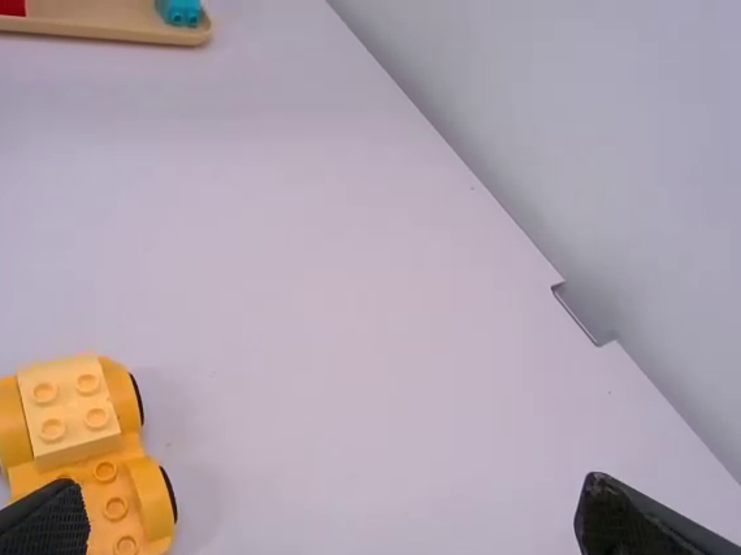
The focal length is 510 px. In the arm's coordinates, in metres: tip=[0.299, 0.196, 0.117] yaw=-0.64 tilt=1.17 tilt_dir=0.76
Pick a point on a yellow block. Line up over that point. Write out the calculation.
Yellow block: pixel (72, 413)
Where the gripper would land: below the image
Gap right in the image ≈ -0.066 m
Gap up in the image ≈ 0.065 m
Image right, in the arm's axes = (cos(yaw), sin(yaw)) = (cos(-0.64), sin(-0.64)) = (0.802, -0.597)
Image up, in the arm's axes = (-sin(yaw), cos(yaw)) = (0.597, 0.802)
Move = gap right · image right + gap up · image up = -0.066 · (0.802, -0.597) + 0.065 · (0.597, 0.802) = (-0.014, 0.092) m
New position = tip + move = (0.299, 0.196) + (-0.014, 0.092) = (0.285, 0.288) m
Length of the move = √((-0.014)² + 0.092²) = 0.093 m
Already lined up (within 0.02 m)? 0.093 ≥ 0.02, so no
